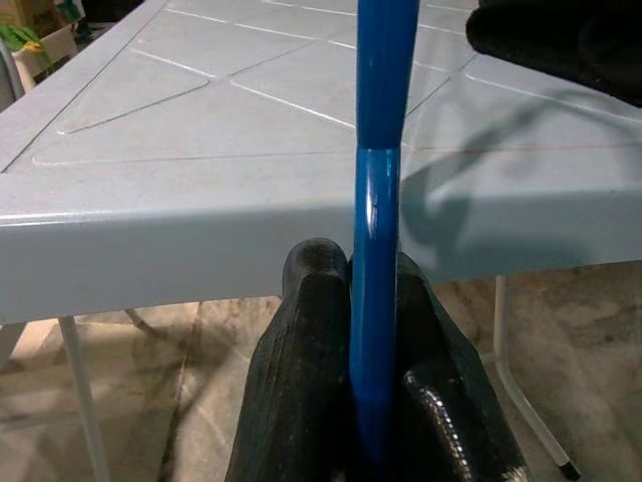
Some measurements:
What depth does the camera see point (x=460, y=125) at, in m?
0.186 meters
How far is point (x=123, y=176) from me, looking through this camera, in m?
0.149 meters
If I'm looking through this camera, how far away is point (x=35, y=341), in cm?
97.7 centimeters
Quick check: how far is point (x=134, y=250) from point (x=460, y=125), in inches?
5.8 inches
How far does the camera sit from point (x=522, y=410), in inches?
30.9 inches
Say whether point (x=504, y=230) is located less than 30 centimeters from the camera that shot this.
yes
